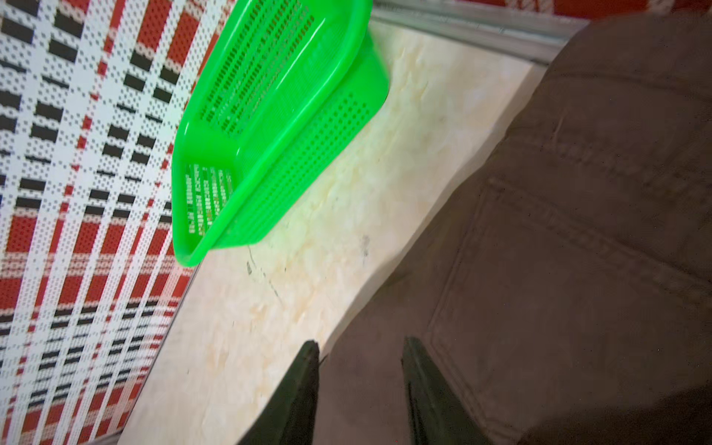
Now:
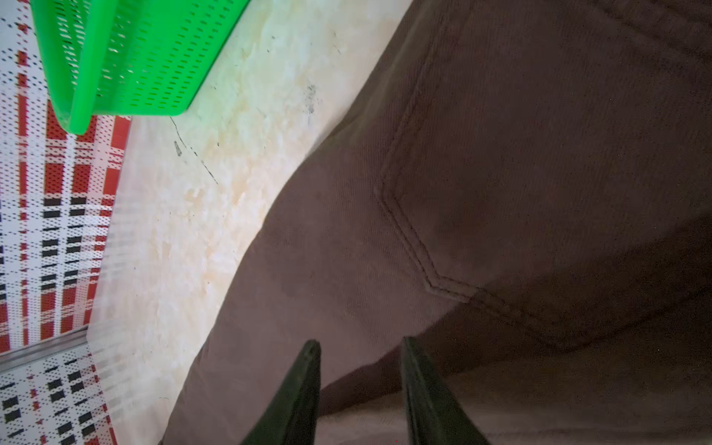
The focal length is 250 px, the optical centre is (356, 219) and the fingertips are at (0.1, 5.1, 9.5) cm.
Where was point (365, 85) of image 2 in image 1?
[410, 246]
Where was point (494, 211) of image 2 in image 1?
[523, 362]
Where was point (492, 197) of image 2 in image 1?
[519, 350]
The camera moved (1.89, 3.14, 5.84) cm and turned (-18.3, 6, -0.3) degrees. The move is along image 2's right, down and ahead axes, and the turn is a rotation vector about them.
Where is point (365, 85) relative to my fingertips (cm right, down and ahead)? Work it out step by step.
Same point in image 1: (410, 246)
Lens distortion: small, but non-square pixels can throw off triangulation
Estimated depth ≈ 15.4 cm
Right of the camera ≈ 0.6 cm
Down from the camera ≈ -7.7 cm
Offset = (right, down, depth) - fingertips = (0.6, -7.7, 15.4) - (0.1, 5.1, 9.5) = (0.5, -12.8, 5.9) cm
Would closing now pinch that exact spot? no
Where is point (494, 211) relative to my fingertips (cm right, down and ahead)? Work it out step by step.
Same point in image 1: (523, 362)
Lens distortion: small, but non-square pixels can throw off triangulation
Estimated depth ≈ 11.7 cm
Right of the camera = (x - centre x) * depth / focal length = (494 - 356) * 11.7 / 250 = 6.5 cm
Down from the camera = (y - centre y) * depth / focal length = (211 - 219) * 11.7 / 250 = -0.4 cm
Offset = (right, down, depth) - fingertips = (6.5, -0.4, 11.7) - (0.1, 5.1, 9.5) = (6.4, -5.5, 2.2) cm
Would closing now pinch that exact spot? no
